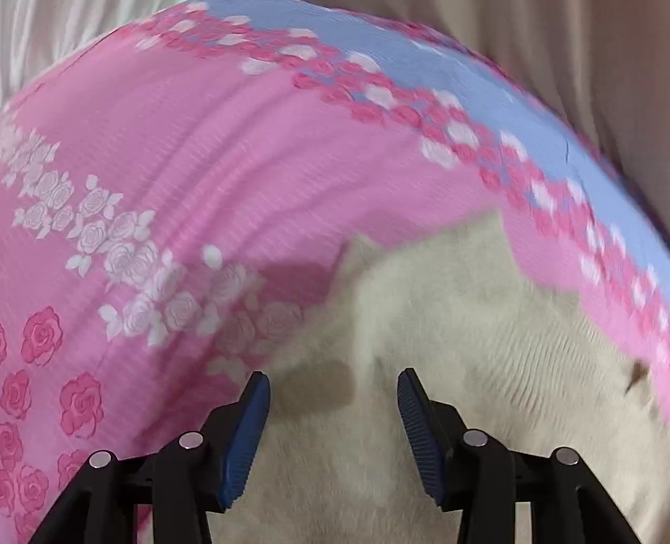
Seen from the camera, the surface at (203, 452) lies at a depth of 6.6 centimetres.
Seen from the camera, the surface at (137, 146) lies at a depth of 21.0 centimetres.
Seen from the camera, the surface at (211, 251) lies at a depth of 17.3 centimetres.
Seen from the camera, the surface at (300, 35) lies at a depth of 33.9 centimetres.
Seen from the camera, the surface at (301, 271) lies at a depth of 18.0 centimetres.
Seen from the camera, the surface at (231, 465) lies at a depth of 6.7 centimetres.
